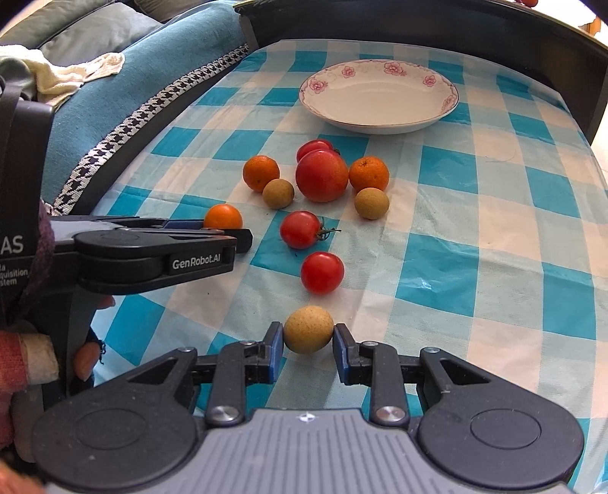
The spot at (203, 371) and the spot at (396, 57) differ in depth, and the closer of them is the spot at (203, 371).
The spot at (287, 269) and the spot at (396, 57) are 0.381 metres apart.
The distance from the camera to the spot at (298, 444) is 0.049 metres.
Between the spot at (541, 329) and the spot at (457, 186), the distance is 0.138 metres.
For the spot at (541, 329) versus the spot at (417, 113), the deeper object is the spot at (417, 113).
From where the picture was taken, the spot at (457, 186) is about 0.214 metres away.
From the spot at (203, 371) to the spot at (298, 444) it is 0.049 metres.
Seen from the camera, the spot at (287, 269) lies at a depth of 0.207 metres.
